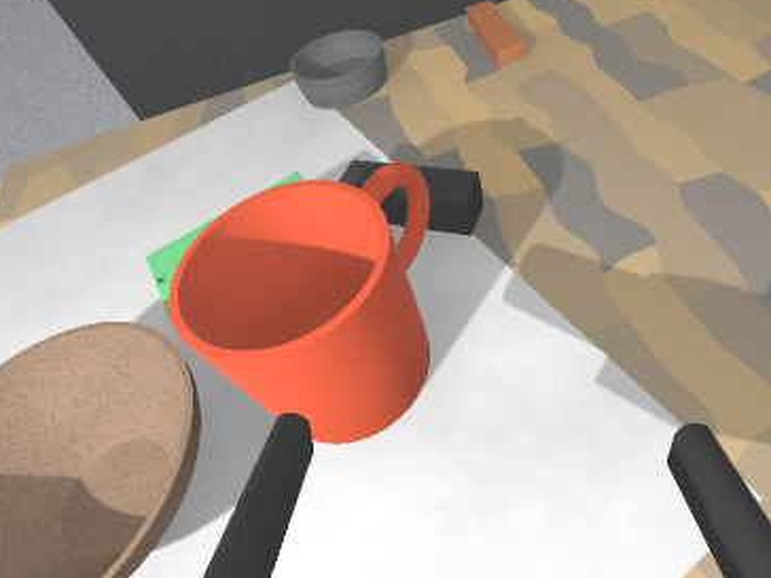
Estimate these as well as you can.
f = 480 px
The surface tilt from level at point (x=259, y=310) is 89 deg.
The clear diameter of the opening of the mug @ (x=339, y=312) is 0.069 m.
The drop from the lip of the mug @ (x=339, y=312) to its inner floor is 0.066 m.
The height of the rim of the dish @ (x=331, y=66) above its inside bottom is 0.020 m.
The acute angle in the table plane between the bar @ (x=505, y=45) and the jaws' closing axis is 75 deg.
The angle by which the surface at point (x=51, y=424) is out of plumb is 42 deg.
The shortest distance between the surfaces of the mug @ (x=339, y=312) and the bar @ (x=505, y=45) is 0.170 m.
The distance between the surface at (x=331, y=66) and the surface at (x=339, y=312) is 0.244 m.
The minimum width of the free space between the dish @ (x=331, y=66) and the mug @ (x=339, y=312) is 0.153 m.
